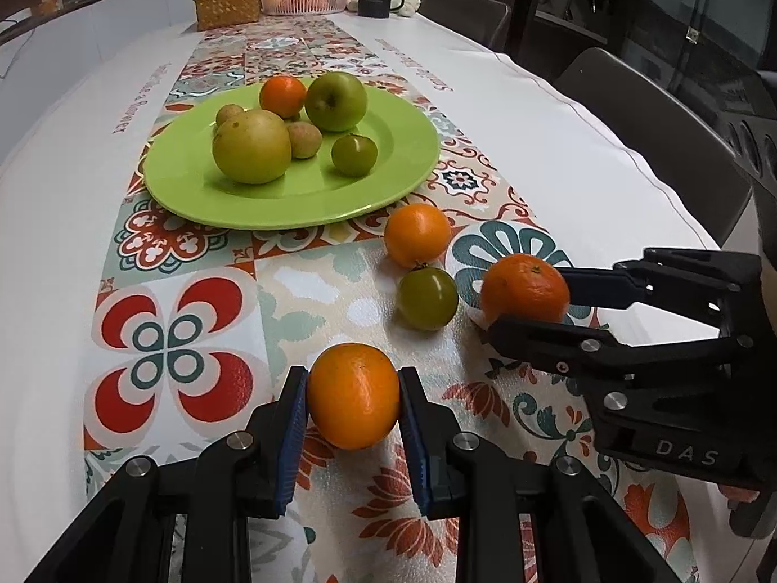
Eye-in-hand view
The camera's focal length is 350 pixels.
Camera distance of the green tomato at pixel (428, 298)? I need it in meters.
Approx. 0.147m
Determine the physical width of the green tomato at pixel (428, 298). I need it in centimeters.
Approx. 2.9cm
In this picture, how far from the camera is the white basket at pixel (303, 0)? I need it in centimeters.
Approx. 64.5cm
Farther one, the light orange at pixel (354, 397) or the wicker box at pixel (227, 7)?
The wicker box
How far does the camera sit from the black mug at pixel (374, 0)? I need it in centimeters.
Approx. 64.5cm
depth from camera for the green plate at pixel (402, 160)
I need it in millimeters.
Approx. 221mm
